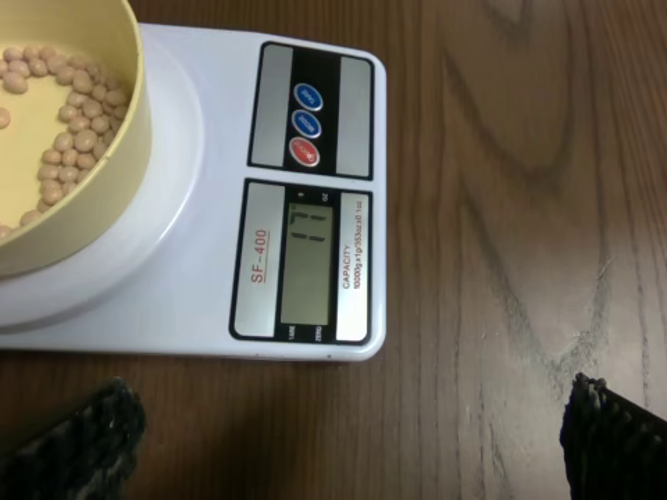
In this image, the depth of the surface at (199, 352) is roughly 172 mm.
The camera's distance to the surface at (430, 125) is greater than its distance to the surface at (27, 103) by 54 mm.
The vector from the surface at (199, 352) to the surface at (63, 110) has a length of 105 mm.
